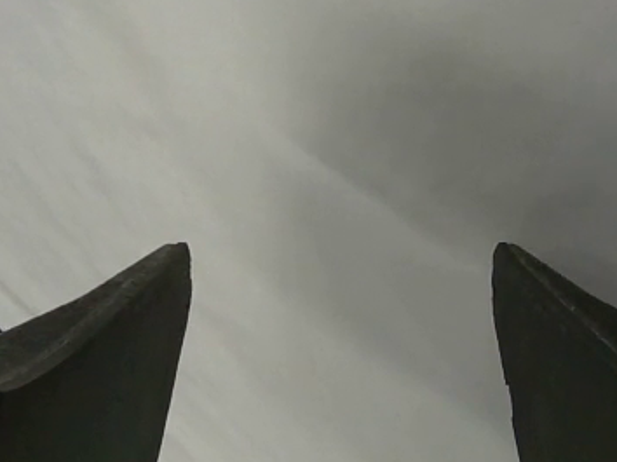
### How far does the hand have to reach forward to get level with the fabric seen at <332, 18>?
I'd say 5.1 cm.

